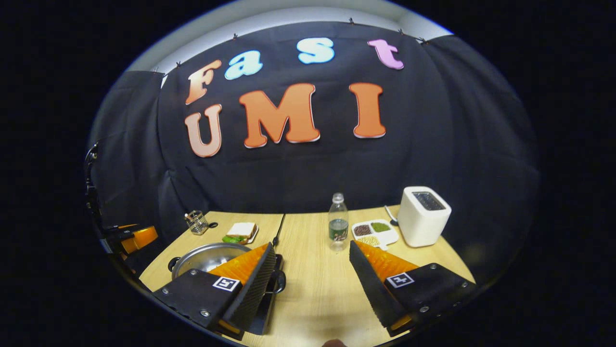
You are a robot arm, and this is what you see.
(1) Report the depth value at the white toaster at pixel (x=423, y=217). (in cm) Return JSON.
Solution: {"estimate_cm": 33.0}
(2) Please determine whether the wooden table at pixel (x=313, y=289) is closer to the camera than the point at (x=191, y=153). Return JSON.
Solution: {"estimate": true}
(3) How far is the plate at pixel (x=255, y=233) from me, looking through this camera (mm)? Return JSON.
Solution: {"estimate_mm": 550}
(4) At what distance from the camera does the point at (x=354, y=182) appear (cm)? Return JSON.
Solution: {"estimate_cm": 71.8}
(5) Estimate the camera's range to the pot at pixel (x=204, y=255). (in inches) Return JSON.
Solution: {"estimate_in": 12.3}
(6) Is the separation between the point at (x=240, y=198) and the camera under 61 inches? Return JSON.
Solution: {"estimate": true}
